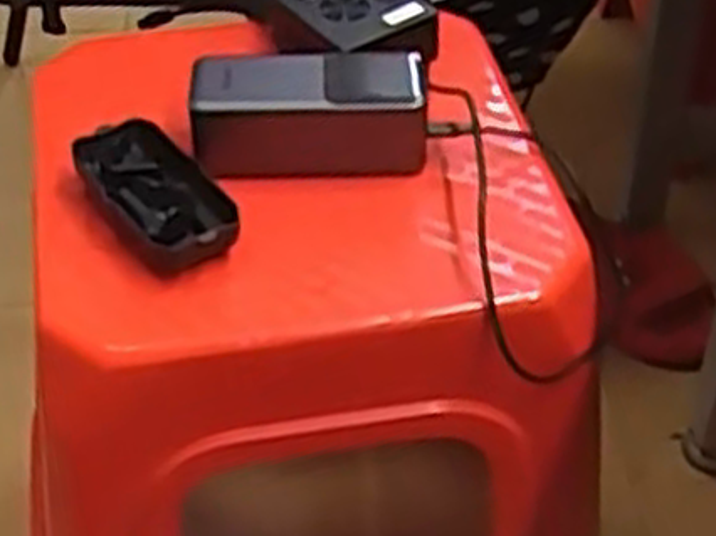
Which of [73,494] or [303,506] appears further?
[303,506]

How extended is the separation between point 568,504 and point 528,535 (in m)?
0.029

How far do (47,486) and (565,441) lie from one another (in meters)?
0.285

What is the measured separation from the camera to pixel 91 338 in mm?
650

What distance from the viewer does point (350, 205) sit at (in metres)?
0.729

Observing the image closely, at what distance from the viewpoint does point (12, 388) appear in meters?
1.226

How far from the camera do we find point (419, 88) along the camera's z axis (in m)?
0.725

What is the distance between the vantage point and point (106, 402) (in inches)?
26.13

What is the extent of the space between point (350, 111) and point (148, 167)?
0.377 feet

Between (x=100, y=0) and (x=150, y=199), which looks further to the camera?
(x=100, y=0)

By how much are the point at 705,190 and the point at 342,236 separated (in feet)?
2.626

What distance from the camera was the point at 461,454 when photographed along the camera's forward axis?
114.4 centimetres

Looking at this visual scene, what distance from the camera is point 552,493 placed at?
746mm

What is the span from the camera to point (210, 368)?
64.7cm

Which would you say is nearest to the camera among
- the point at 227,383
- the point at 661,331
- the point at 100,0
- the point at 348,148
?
the point at 227,383

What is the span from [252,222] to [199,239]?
0.186ft

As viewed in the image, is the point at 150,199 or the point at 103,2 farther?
the point at 103,2

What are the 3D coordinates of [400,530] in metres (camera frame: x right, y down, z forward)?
(0.036, 0.225, 1.147)

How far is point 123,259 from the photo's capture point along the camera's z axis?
0.694 m

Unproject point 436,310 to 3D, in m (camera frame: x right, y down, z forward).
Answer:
(0.039, 0.021, 0.663)

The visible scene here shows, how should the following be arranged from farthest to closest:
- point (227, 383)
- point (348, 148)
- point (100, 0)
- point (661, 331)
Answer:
point (661, 331)
point (100, 0)
point (348, 148)
point (227, 383)

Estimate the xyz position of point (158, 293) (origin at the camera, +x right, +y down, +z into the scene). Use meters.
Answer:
(-0.103, 0.013, 0.672)
